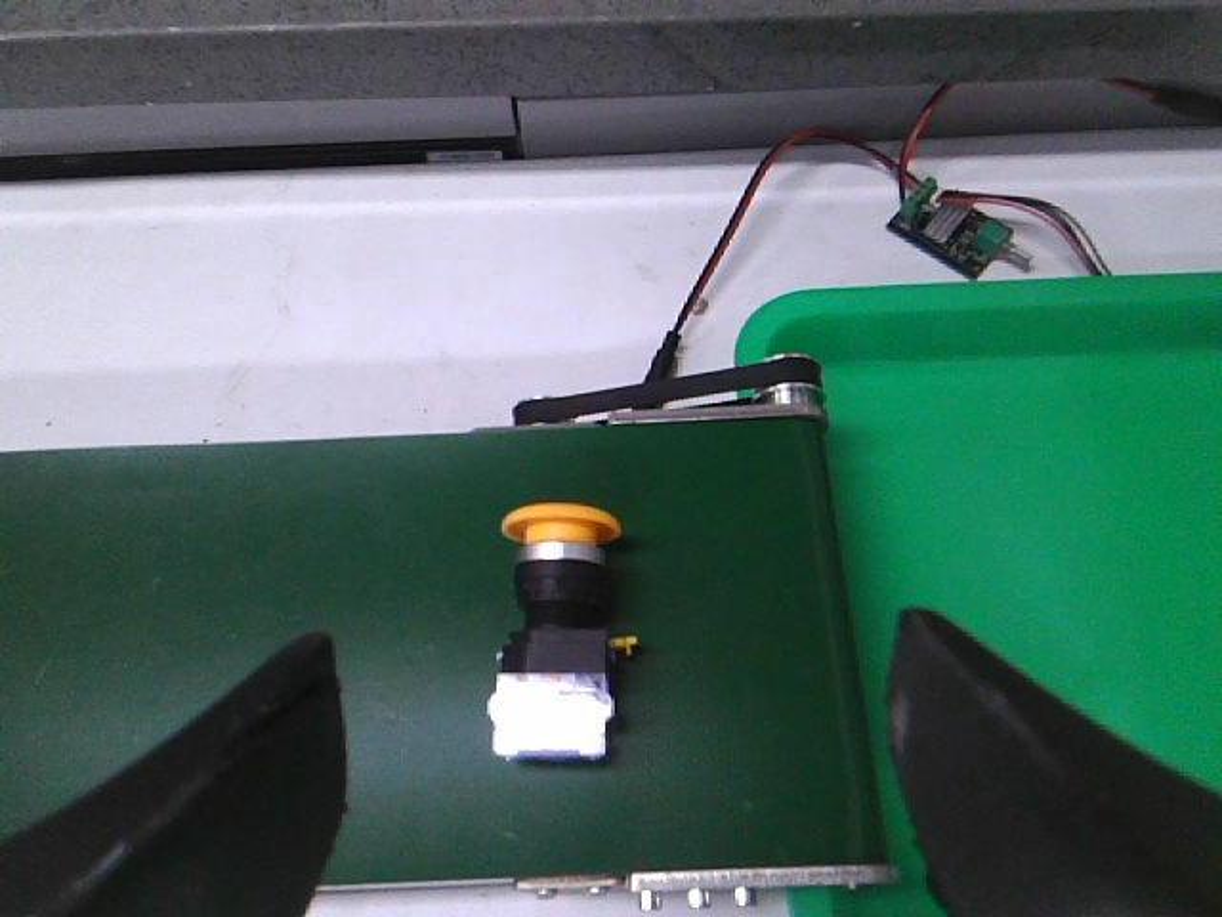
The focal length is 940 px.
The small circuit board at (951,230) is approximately three centimetres in width.
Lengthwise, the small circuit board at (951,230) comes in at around five centimetres.
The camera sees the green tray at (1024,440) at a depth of forty centimetres.
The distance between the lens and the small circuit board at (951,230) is forty-four centimetres.
